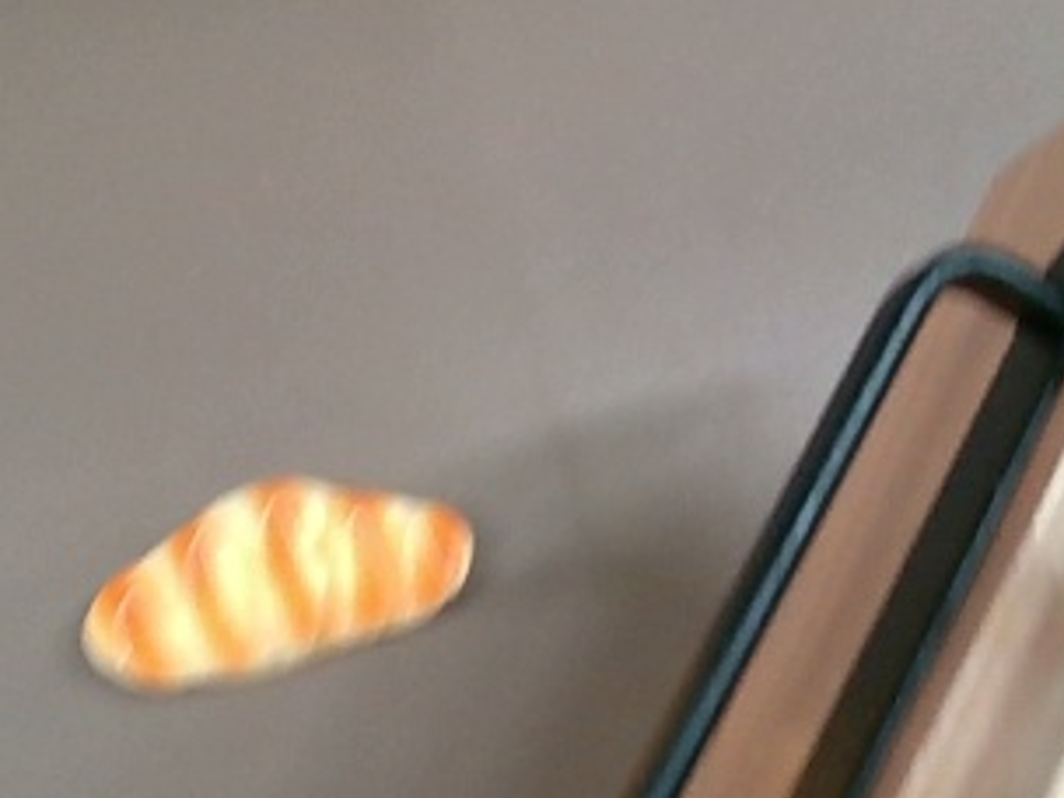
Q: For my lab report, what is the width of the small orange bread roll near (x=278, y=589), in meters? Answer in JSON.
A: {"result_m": 0.067}
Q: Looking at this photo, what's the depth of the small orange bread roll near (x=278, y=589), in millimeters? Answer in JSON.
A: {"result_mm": 482}
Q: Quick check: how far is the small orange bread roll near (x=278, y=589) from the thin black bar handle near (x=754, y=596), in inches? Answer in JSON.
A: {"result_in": 10.4}
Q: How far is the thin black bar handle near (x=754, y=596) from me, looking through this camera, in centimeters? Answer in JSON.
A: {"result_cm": 25.1}
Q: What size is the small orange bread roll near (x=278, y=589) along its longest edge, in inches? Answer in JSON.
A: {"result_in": 5.6}
